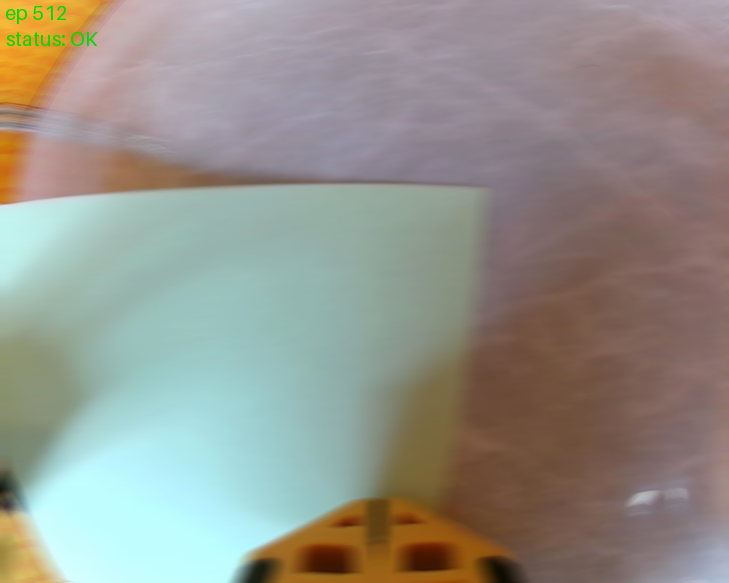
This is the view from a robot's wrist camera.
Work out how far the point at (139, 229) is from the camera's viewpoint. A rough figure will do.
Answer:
The depth of the point at (139, 229) is 131 millimeters.
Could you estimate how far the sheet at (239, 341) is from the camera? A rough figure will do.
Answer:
Seen from the camera, the sheet at (239, 341) lies at a depth of 106 millimeters.
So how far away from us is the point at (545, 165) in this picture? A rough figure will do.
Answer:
The distance from the camera to the point at (545, 165) comes out to 71 millimeters.
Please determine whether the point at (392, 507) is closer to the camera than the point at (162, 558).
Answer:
yes
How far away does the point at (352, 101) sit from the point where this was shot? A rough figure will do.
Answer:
Along the camera's viewing axis, the point at (352, 101) is 90 millimeters out.
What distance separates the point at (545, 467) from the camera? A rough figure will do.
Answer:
The distance between the lens and the point at (545, 467) is 74 millimeters.
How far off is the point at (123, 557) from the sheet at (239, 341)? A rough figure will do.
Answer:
The straight-line distance between the sheet at (239, 341) and the point at (123, 557) is 171 millimeters.
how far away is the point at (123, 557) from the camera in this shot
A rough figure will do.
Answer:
Relative to the camera, the point at (123, 557) sits at a depth of 144 millimeters.
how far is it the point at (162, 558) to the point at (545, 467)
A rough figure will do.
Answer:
distance from the point at (162, 558) to the point at (545, 467) is roughly 172 millimeters
